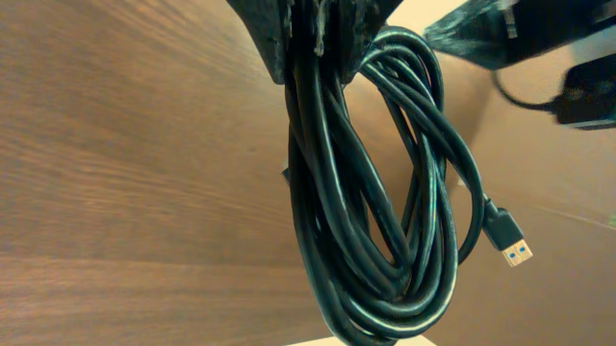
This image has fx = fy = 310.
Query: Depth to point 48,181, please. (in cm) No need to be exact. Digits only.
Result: 28
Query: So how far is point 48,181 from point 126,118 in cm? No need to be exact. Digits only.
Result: 9
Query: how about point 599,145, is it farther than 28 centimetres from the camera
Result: yes
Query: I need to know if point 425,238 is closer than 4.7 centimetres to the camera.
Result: no
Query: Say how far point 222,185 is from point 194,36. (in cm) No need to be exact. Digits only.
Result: 17
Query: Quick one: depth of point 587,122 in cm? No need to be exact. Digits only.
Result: 21
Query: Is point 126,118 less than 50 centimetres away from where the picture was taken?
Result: yes
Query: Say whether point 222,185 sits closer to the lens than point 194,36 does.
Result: no
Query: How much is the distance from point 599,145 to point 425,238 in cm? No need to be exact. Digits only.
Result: 79
